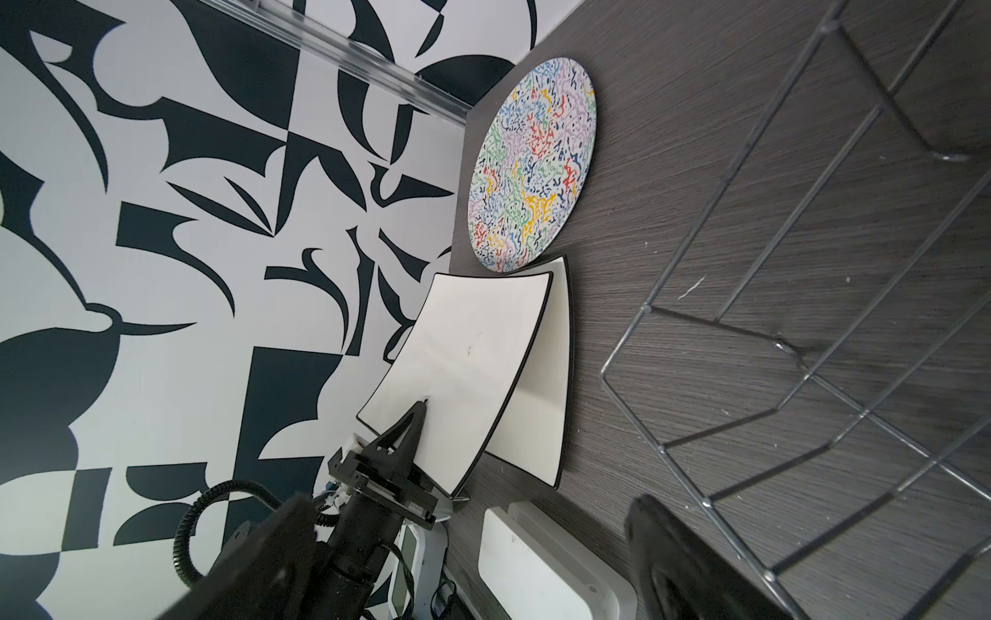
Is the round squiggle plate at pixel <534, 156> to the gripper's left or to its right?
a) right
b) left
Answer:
a
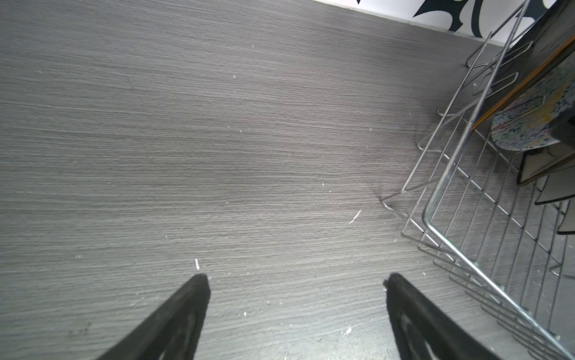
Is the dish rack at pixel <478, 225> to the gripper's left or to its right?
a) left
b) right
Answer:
b
